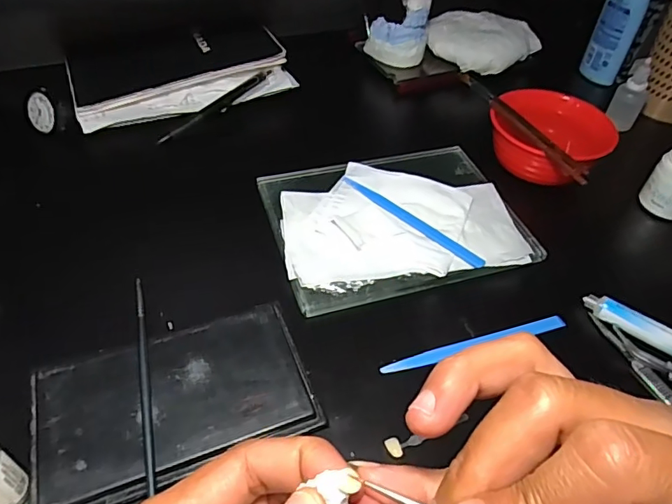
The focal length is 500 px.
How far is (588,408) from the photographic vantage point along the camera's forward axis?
14.4 cm

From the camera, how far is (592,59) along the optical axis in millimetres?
595

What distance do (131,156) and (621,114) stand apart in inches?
20.01

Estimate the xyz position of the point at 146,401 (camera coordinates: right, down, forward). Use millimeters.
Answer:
(-107, 85, 287)

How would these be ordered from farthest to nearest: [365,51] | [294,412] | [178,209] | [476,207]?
[365,51] > [178,209] > [476,207] > [294,412]

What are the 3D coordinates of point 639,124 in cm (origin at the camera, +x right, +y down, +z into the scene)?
(35.6, -15.0, 57.9)

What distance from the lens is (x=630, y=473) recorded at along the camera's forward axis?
117 mm

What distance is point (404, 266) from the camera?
0.37 m

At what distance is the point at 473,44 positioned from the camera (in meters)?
0.55

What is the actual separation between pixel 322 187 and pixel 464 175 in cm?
13.6

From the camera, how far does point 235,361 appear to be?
308mm

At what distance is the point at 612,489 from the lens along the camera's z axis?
0.12 metres

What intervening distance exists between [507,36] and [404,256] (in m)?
0.35

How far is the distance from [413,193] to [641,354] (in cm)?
20.1

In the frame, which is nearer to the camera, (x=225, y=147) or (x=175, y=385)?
(x=175, y=385)

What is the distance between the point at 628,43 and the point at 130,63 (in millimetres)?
547

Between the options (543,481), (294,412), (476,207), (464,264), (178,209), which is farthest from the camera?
(178,209)

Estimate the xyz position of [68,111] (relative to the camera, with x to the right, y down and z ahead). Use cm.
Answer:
(-24.8, -13.1, 46.6)

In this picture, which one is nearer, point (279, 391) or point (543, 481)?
point (543, 481)

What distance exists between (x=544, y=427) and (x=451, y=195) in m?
0.29

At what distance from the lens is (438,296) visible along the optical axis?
14.68 inches

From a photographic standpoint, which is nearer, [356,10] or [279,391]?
[279,391]

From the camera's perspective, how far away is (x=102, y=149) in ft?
1.55
